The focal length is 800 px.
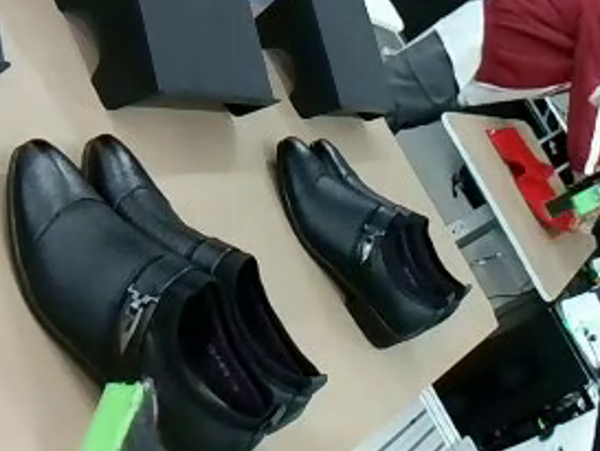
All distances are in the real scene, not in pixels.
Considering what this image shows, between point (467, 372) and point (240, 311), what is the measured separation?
5.535 ft

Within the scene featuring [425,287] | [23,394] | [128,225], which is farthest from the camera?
[425,287]

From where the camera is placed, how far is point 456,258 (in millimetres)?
1253

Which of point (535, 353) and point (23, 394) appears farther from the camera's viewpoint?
point (535, 353)

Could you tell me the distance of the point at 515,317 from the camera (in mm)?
2049

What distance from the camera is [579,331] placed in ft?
6.578

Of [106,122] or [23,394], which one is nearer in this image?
[23,394]

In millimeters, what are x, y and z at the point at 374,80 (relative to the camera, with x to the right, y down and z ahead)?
(108, -212, 1150)

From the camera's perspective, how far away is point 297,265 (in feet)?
2.805

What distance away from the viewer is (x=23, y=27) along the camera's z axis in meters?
0.675

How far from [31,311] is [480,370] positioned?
1765 mm

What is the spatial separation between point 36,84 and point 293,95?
1.555 ft

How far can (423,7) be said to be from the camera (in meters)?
4.856

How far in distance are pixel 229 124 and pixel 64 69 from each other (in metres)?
0.244

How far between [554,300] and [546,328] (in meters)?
0.086

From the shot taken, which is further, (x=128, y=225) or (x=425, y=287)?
(x=425, y=287)

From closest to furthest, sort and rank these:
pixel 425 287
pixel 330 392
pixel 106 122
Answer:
pixel 106 122
pixel 330 392
pixel 425 287

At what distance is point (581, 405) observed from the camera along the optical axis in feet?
6.504

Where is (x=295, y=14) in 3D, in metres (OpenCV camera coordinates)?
(-0.009, -0.285, 1.054)

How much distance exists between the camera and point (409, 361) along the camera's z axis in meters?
0.942

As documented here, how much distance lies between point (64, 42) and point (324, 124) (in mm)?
473

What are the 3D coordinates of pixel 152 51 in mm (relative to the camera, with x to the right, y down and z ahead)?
(-134, -154, 696)

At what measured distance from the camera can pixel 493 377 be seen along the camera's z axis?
6.903ft
